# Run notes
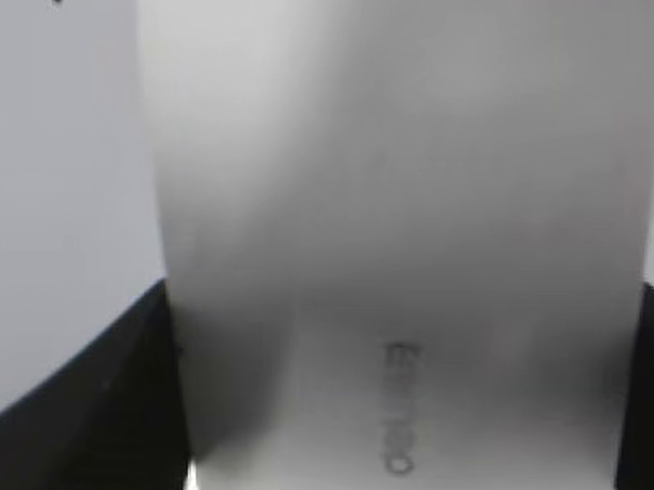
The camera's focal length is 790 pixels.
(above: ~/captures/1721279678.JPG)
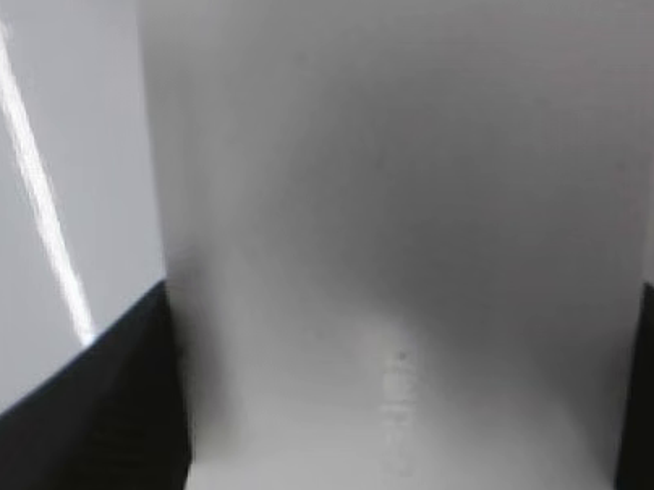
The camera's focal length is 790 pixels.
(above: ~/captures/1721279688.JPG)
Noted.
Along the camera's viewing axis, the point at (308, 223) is 10.2 cm out.
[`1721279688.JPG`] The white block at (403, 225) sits 10.1 cm from the camera.
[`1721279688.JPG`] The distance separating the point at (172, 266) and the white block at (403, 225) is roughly 3.2 cm.
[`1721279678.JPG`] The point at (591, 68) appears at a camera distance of 9.1 cm.
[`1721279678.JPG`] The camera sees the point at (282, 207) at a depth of 10.2 cm.
